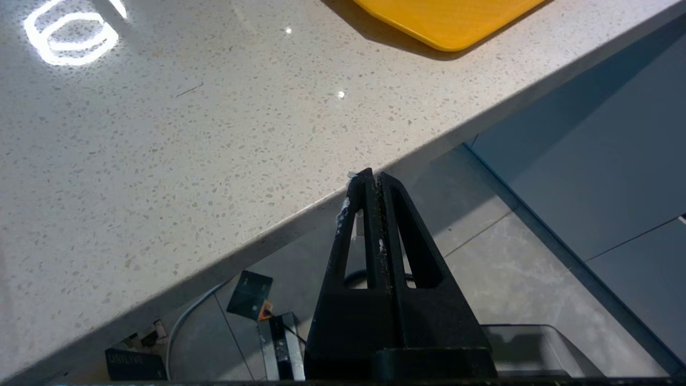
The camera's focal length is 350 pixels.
From the viewpoint of this photo, the spot at (x=223, y=366) is 95.9 cm away.
Judging by eye, the spot at (x=588, y=299) is 104.6 cm from the camera.
Of the spot at (x=347, y=28) and the spot at (x=520, y=222), the one sitting further away is the spot at (x=520, y=222).
The spot at (x=365, y=135) lies at roughly 27.7 cm from the camera.
The spot at (x=253, y=113) is at a depth of 28.3 cm.
The distance between the lens and the spot at (x=29, y=99) is 28.0 cm.
